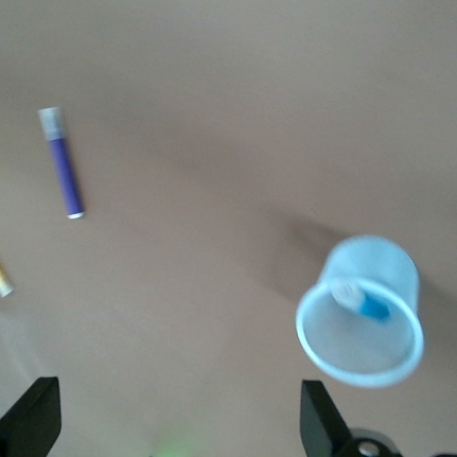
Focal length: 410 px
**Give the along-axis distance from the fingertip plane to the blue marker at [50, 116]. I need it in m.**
0.33 metres

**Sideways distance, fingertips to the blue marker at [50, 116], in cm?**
17 centimetres left

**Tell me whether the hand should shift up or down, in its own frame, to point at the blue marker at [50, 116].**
up

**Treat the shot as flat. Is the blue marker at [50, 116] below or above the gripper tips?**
above

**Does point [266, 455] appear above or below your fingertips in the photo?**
below

